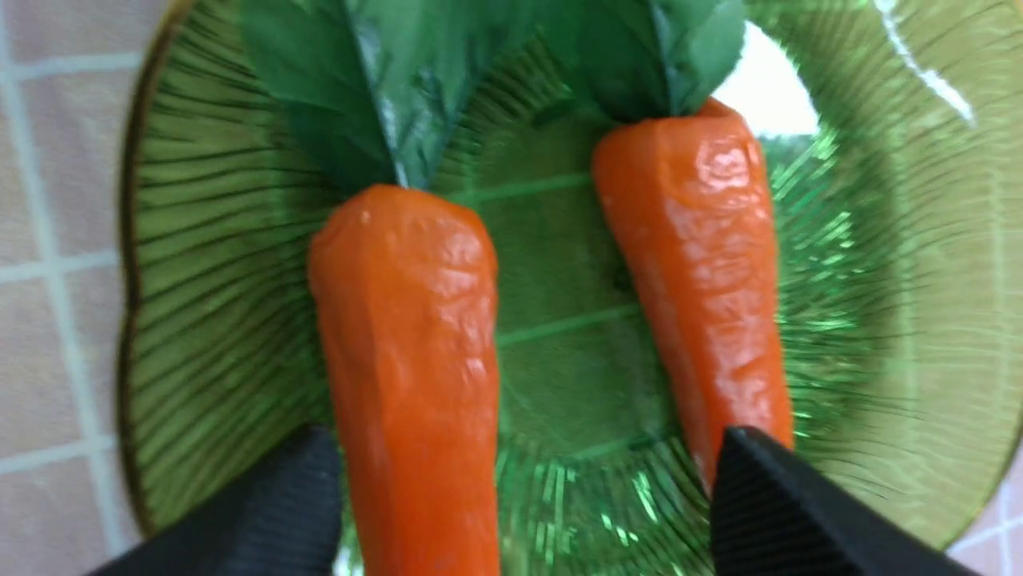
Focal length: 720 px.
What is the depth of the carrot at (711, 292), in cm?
18.3
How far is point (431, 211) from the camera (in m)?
0.136
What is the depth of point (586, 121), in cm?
19.4
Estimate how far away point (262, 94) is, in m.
0.158
